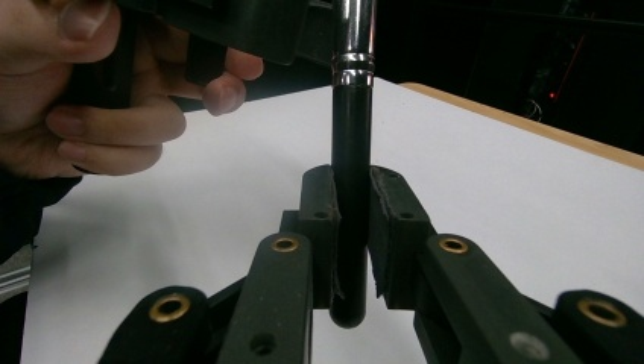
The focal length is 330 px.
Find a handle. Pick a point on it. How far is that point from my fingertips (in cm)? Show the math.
Where the fingertips would meet: pixel (347, 201), depth ≈ 11.2 cm
Handle: pixel (350, 137), depth ≈ 8.4 cm
Forward = object depth - fingertip depth = 8.4 - 11.2 = -2.8 cm
Right of the fingertips ≈ -0.1 cm
Down from the fingertips ≈ -1.8 cm
Straight-line distance = √(forward² + right² + down²) = √((-2.8)² + (-0.1)² + (-1.8)²) = 3.3 cm
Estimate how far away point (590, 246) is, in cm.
23.4
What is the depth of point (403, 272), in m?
0.076
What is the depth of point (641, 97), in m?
1.243
